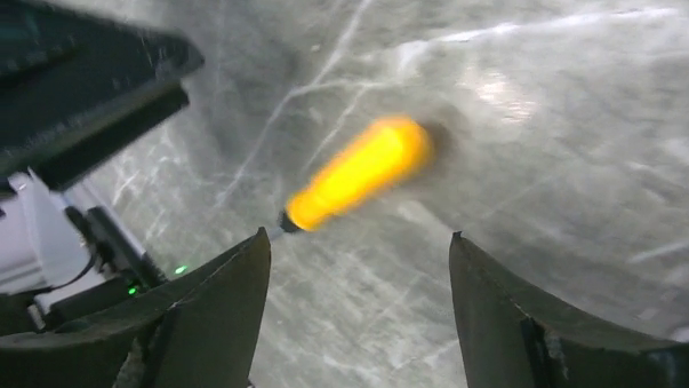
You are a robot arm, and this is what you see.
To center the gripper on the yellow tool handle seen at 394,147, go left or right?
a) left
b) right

b) right

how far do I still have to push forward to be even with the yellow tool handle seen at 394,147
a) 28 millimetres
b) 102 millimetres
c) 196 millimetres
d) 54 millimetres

a) 28 millimetres

